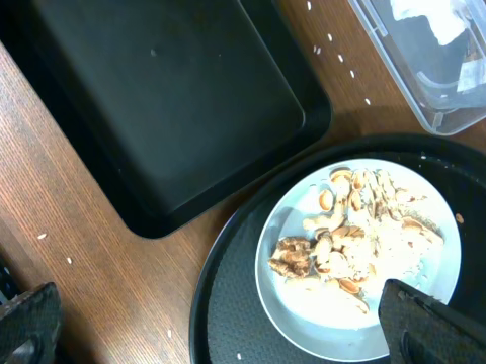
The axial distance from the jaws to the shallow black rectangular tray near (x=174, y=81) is 8.8 inches.
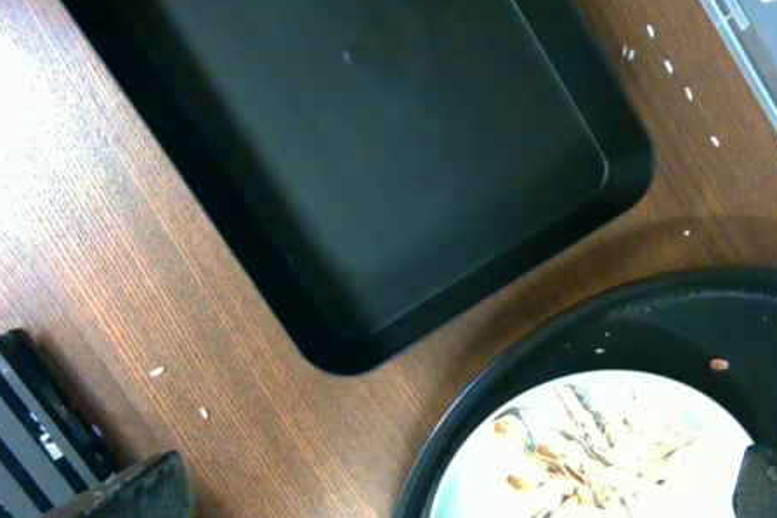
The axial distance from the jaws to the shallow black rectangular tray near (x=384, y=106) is 8.8 inches.
